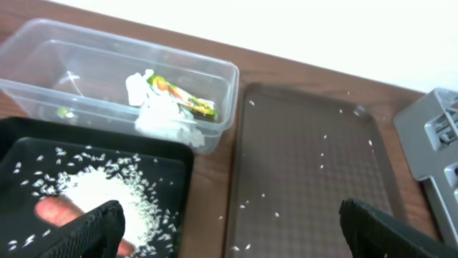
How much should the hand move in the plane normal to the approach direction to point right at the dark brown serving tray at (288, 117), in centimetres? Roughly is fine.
Shift 12 cm right and 11 cm down.
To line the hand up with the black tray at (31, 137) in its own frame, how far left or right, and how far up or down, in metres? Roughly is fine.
Move 0.29 m left and 0.09 m down.
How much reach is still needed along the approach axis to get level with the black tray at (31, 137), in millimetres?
It's 228 mm.
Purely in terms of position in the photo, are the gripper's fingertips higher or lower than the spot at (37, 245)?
In the photo, the gripper's fingertips appear higher than the spot at (37, 245).
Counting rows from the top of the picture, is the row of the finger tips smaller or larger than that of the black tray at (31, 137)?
The row number is larger for the finger tips.
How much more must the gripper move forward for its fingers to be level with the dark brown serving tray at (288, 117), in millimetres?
Approximately 356 mm.
